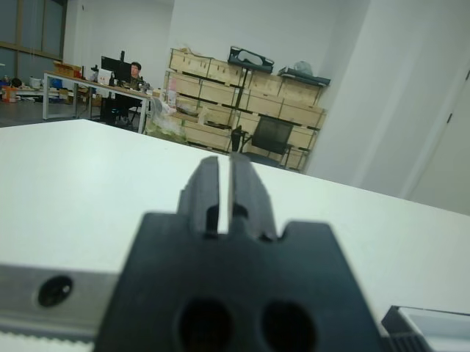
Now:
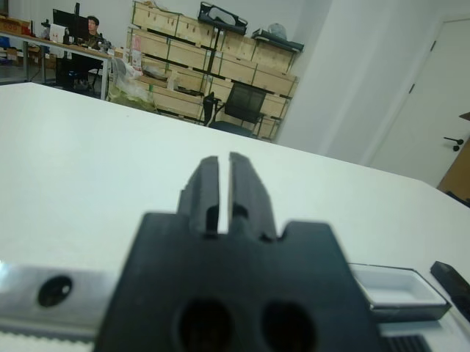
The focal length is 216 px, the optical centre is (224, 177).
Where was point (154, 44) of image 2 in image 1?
[188, 84]
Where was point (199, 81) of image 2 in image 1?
[227, 116]
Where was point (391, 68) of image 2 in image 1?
[425, 98]
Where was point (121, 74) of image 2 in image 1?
[157, 111]
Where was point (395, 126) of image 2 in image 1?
[435, 157]
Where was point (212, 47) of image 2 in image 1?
[240, 85]
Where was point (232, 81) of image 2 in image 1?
[259, 114]
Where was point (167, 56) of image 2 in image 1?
[198, 95]
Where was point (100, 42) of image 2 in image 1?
[140, 84]
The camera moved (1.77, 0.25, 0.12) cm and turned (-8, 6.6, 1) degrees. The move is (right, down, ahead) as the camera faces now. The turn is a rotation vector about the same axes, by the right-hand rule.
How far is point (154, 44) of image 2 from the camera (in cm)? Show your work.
In image 1: (188, 84)
Lens distortion: small
Corrected for the turn = (188, 84) rotated by (8, -6.6, -1) degrees = (156, 43)
Parallax in x = 156 - 154 = 2 px, too small to triangulate
Depth ≈ 267.0 cm
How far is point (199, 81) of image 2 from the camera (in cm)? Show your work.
In image 1: (227, 116)
Lens distortion: small
Corrected for the turn = (227, 116) rotated by (8, -6.6, -1) degrees = (200, 82)
Parallax in x = 200 - 199 = 1 px, too small to triangulate
Depth ≈ 281.8 cm
